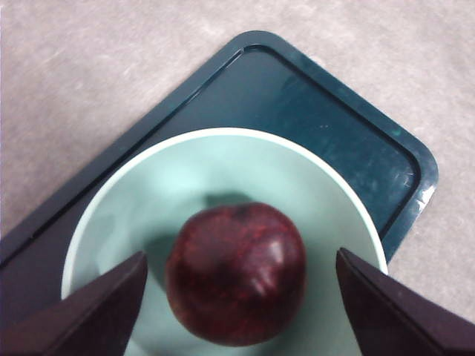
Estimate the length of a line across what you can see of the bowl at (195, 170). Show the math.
Real size: about 12.1 cm
Edges: (70, 241), (379, 241)
Apparent size = 379 - 70 = 309 px
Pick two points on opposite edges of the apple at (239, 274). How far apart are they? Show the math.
Real size: about 5.9 cm
Edges: (165, 274), (305, 274)
Apparent size = 305 - 165 = 140 px
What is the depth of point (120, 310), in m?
0.10
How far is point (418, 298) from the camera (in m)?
0.09
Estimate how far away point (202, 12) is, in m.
0.25
